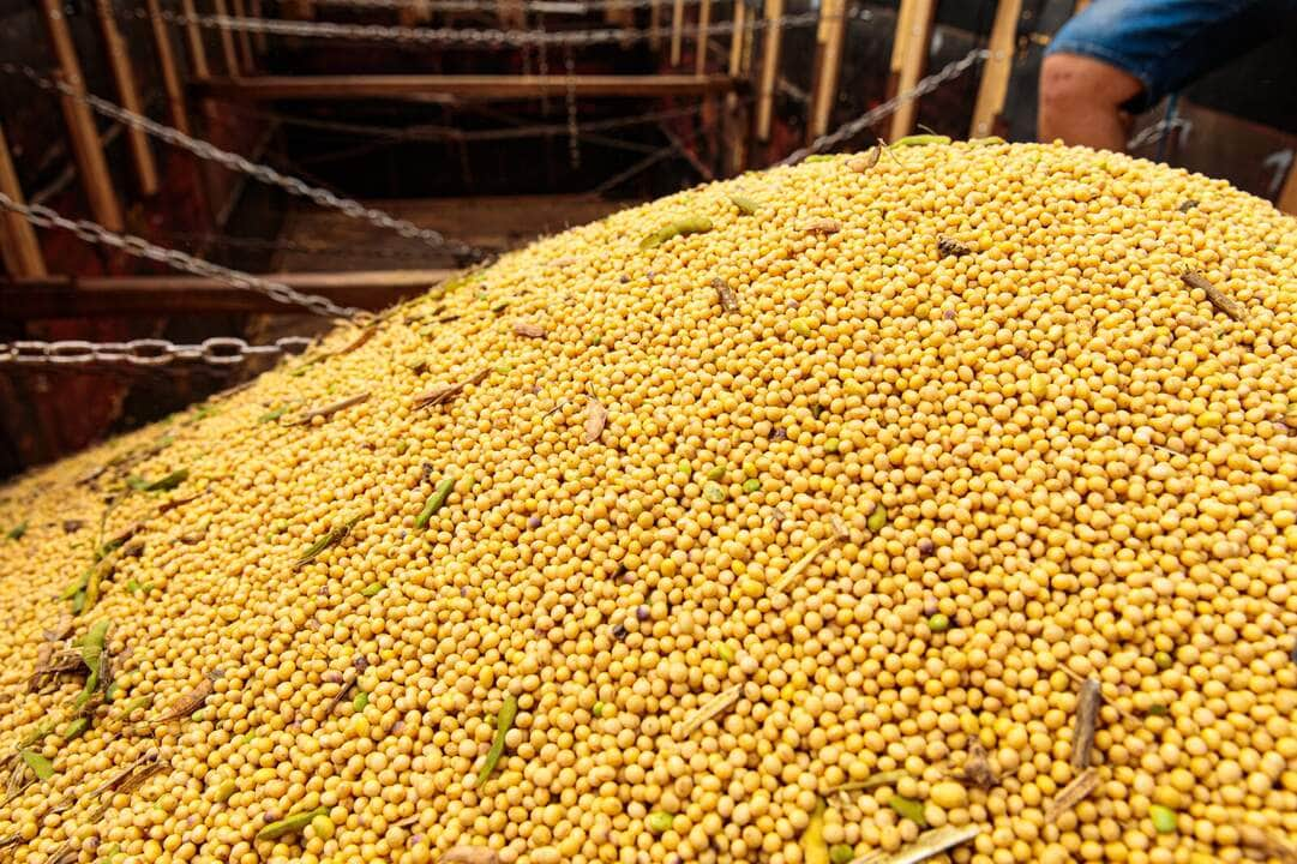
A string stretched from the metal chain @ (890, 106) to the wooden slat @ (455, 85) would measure 6.1 ft.
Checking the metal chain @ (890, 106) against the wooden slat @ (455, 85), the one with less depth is the metal chain.
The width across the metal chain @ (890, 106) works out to 0.1 ft.
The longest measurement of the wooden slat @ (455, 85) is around 6.5 ft.
